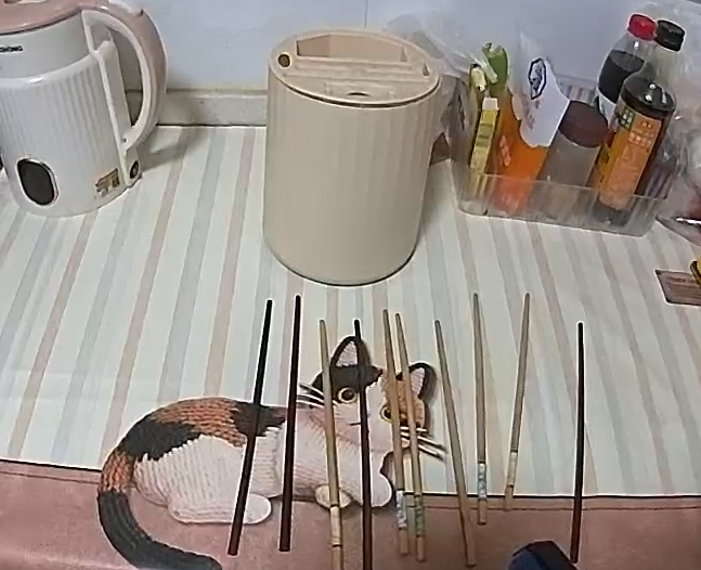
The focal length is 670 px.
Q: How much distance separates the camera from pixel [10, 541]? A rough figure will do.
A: 17 inches.
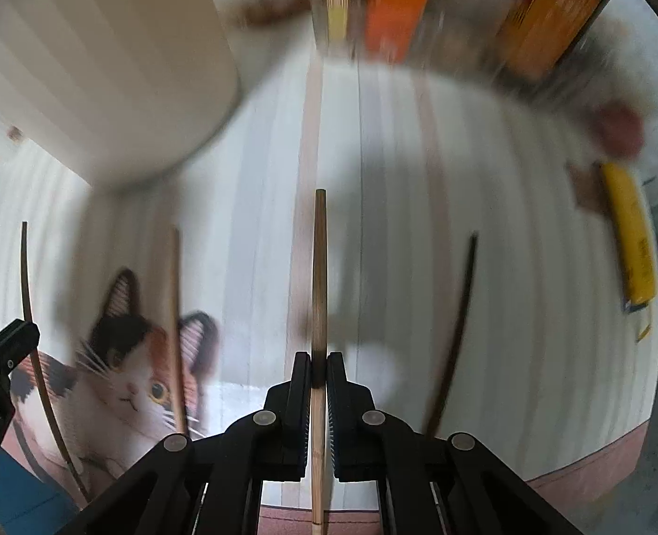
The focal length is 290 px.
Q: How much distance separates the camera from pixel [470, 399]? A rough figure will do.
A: 6 inches.
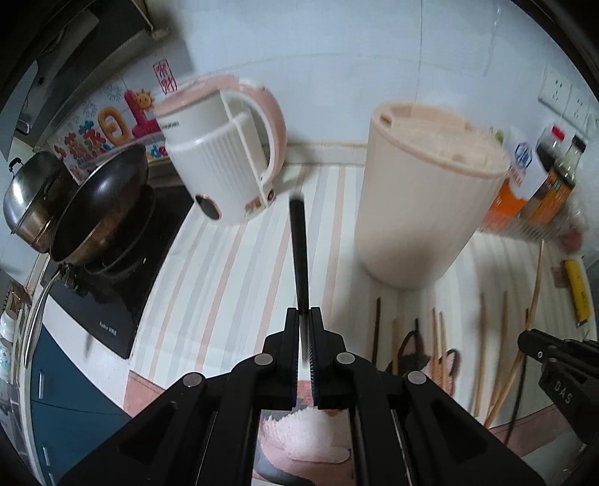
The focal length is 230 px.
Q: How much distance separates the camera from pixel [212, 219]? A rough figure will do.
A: 16 inches.
